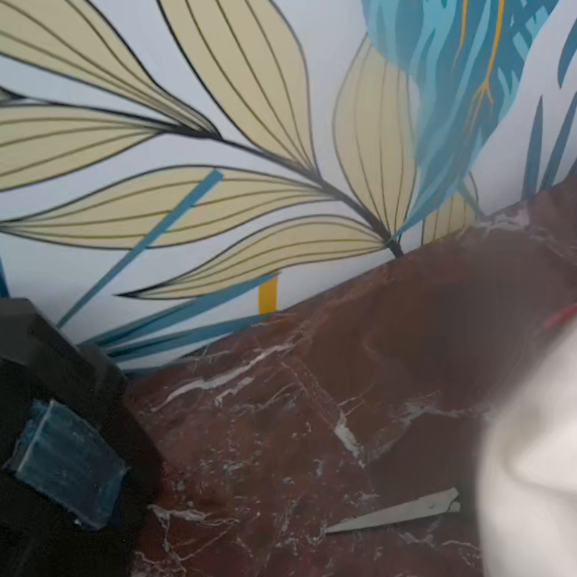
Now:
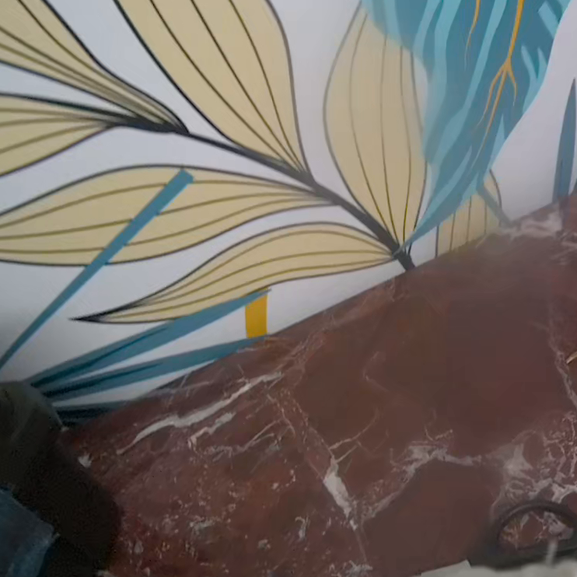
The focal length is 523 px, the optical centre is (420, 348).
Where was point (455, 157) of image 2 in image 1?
[440, 161]
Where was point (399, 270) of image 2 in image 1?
[390, 257]
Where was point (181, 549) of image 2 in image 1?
[218, 486]
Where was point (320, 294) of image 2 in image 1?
[322, 276]
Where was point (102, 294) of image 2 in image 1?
[142, 273]
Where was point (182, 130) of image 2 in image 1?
[217, 136]
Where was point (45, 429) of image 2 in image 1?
[117, 382]
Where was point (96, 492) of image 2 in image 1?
[147, 438]
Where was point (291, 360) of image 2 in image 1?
[299, 333]
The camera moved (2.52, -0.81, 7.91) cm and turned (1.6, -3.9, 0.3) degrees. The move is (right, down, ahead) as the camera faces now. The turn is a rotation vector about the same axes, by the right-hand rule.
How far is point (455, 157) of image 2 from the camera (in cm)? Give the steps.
Same point in image 1: (440, 161)
Lens distortion: small, but non-square pixels can throw off triangulation
Depth: about 46.1 cm
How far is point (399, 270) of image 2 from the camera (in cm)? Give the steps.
Same point in image 1: (390, 257)
Lens distortion: small, but non-square pixels can throw off triangulation
Depth: about 50.2 cm
